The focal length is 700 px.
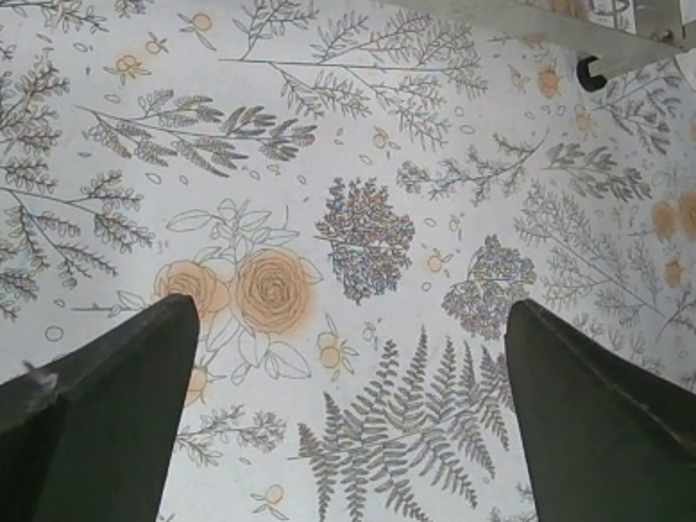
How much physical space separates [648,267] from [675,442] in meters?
0.443

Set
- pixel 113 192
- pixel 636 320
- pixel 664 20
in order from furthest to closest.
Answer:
pixel 636 320 > pixel 664 20 > pixel 113 192

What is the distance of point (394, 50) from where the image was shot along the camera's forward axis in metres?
0.373

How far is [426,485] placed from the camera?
1.185ft

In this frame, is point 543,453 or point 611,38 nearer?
point 543,453

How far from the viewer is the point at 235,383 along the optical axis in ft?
1.013

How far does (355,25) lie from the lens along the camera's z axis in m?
0.360

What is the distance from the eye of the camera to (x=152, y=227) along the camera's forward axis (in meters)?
0.293

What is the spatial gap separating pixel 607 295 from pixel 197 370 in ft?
0.925

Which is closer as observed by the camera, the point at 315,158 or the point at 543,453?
the point at 543,453

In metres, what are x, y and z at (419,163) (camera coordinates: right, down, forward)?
(0.039, -0.053, 0.376)

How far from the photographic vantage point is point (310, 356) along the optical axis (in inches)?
13.01

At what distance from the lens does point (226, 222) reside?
0.312 metres

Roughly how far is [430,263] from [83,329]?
0.591 ft

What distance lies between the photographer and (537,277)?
419mm

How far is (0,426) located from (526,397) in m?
0.091

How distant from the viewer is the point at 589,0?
0.473m

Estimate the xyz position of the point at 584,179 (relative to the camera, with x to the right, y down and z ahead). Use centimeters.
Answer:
(15.5, -5.4, 45.2)

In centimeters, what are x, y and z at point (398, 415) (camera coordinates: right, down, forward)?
(2.5, 7.8, 35.5)

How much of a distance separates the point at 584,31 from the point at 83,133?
0.274m

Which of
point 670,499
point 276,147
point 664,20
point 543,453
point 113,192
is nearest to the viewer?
point 670,499

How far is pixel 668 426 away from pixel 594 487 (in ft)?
0.061
